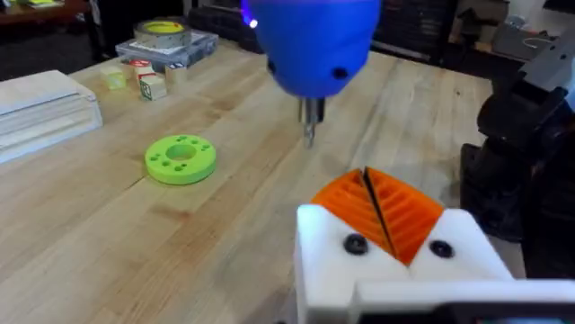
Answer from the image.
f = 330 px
Query: Tell me whether pixel column 255, row 85 is closer to the camera than pixel column 549, row 95. Format: JSON
Result: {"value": false}
Query: How far off is pixel column 54, row 226 from whoever took this picture, in metres? Format: JSON
Result: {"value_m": 0.339}
Query: Which is closest to the camera between pixel column 372, row 229 and pixel column 349, row 269? Format: JSON
Result: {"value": "pixel column 349, row 269"}
Query: Pixel column 352, row 50 is how far from pixel column 255, row 85, in metres? Format: JSON
Result: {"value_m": 0.580}
Query: How far away from the viewer does pixel column 352, row 50 sit, in metres? Format: JSON
Result: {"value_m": 0.097}
Query: Find the depth of pixel column 247, row 260. Use metres. Format: JSON
Result: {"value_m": 0.331}
Query: Now find how far pixel column 549, row 95 is from pixel column 372, row 229. Use metres. Format: JSON
Result: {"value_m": 0.349}
